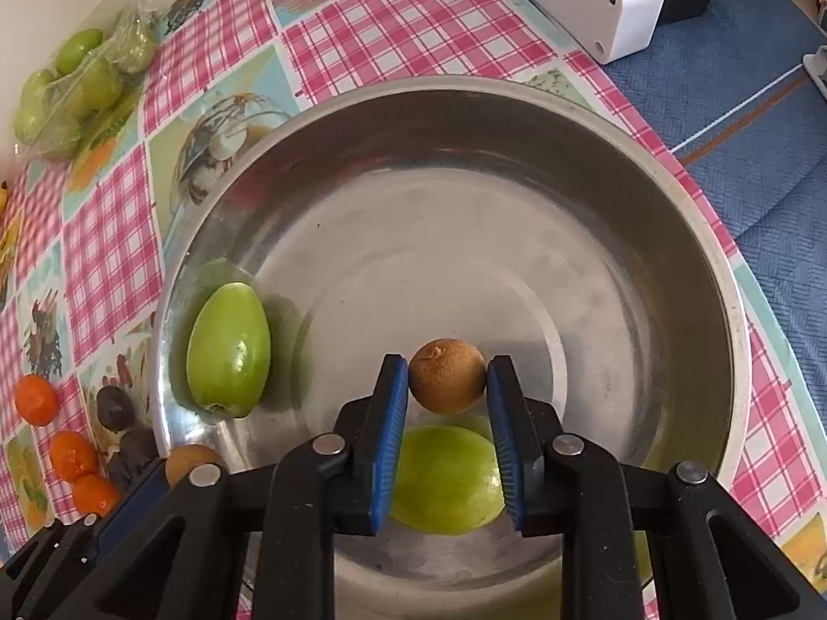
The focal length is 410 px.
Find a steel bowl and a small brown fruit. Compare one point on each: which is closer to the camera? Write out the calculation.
Steel bowl: at (488, 213), depth ≈ 16.8 cm
Small brown fruit: at (447, 370), depth ≈ 12.1 cm
Comparison: 12.1 < 16.8
Answer: small brown fruit
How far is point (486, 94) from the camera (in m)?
0.15
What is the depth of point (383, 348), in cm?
16.5
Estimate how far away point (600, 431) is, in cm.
13.9
